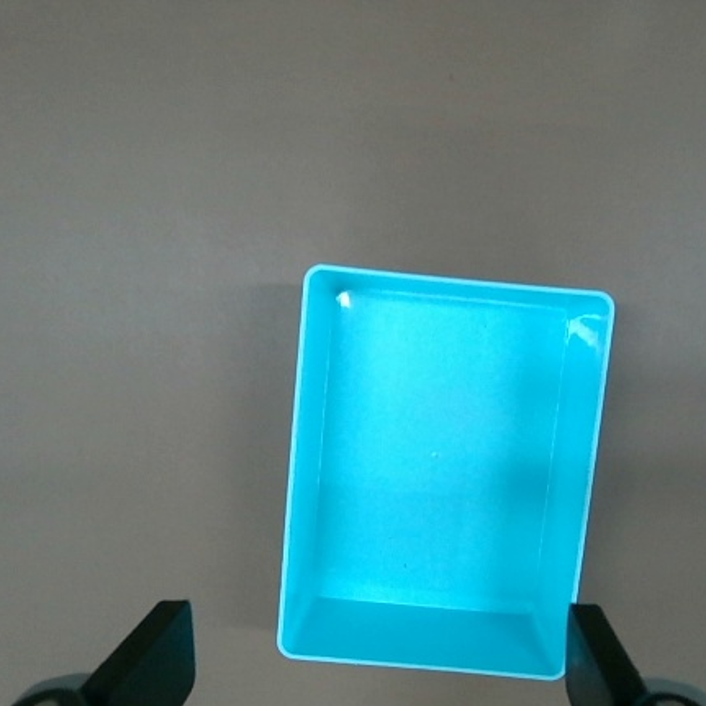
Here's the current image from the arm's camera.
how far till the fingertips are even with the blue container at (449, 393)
44.2 cm
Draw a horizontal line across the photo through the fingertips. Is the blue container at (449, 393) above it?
yes
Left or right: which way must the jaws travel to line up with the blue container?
right
